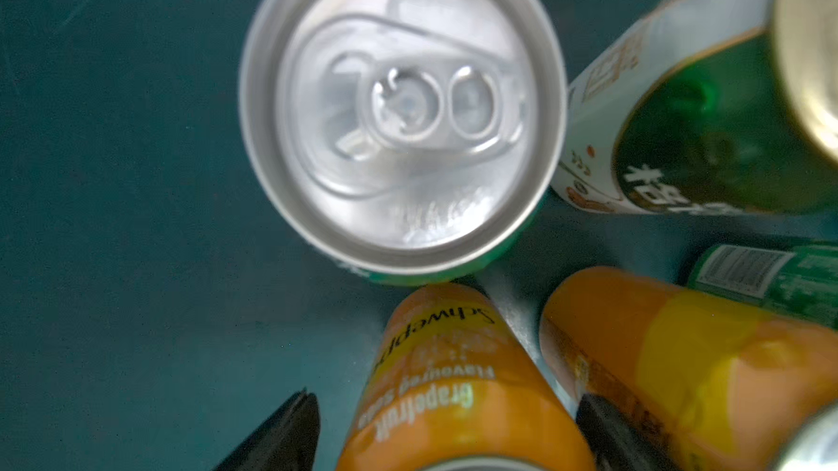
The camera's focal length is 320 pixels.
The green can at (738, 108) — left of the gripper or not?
No.
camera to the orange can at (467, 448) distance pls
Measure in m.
0.061 m.
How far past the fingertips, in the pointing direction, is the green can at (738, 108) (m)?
0.006 m.
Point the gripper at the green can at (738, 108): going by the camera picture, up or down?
Up.
